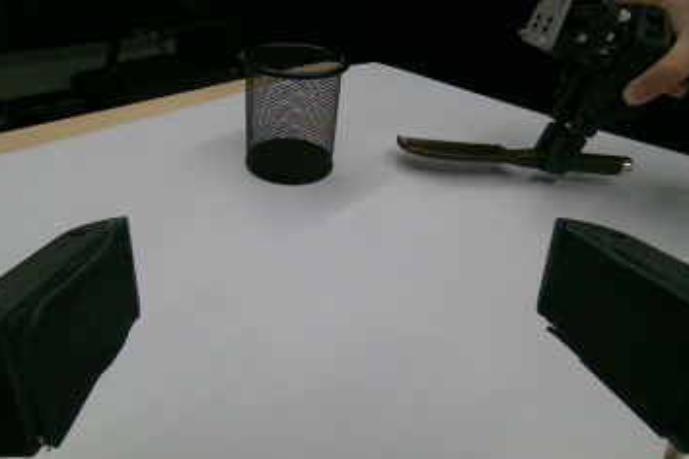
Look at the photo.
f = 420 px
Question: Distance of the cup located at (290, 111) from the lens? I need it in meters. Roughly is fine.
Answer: Roughly 0.33 m from the viewpoint.

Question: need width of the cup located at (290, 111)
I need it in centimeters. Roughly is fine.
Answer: Around 8 cm, I'd say.

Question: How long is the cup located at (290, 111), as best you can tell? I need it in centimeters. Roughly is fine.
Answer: That's around 13 cm.

